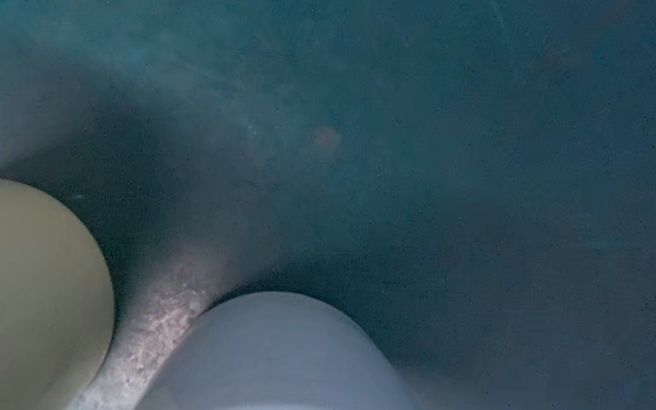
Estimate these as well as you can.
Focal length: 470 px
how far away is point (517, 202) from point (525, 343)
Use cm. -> 4.5 cm
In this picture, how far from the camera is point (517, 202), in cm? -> 16.7 cm
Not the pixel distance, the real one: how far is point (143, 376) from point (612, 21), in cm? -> 18.8 cm
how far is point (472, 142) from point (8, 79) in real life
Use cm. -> 15.6 cm
